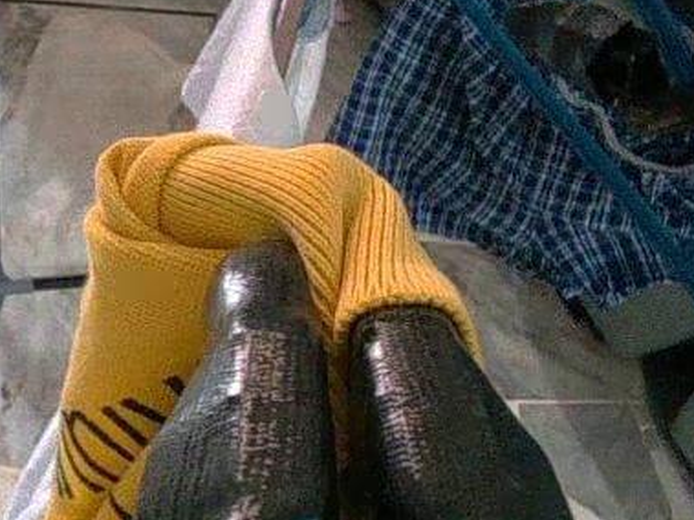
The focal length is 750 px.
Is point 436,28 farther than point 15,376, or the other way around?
point 15,376

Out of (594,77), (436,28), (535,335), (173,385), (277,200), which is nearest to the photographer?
(277,200)

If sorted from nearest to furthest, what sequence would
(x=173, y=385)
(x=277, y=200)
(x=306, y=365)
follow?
(x=306, y=365)
(x=277, y=200)
(x=173, y=385)

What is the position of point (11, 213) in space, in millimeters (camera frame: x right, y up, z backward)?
(-472, 65, -1005)

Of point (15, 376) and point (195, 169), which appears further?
point (15, 376)

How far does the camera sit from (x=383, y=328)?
2.84 inches

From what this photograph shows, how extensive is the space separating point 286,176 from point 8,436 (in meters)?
0.848

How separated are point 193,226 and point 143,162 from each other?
0.013 m

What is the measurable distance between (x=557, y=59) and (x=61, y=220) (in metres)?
0.872

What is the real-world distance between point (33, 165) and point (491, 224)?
75.9 cm

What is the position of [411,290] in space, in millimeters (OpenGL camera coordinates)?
(6, -3, -77)

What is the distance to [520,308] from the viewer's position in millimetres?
1311

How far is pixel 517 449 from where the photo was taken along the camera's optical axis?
6.4 centimetres

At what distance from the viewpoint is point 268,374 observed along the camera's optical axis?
67 millimetres

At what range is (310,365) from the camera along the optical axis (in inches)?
2.75

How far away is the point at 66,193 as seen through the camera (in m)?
1.064

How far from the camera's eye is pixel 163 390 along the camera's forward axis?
11.6 cm

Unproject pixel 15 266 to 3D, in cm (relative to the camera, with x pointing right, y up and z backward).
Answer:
(-44.3, -0.9, -95.5)

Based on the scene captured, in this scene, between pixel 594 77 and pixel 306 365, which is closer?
pixel 306 365

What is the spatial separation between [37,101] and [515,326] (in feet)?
2.856

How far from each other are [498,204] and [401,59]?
0.133 metres

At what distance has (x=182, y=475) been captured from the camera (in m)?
0.062

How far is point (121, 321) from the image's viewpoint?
0.374 feet
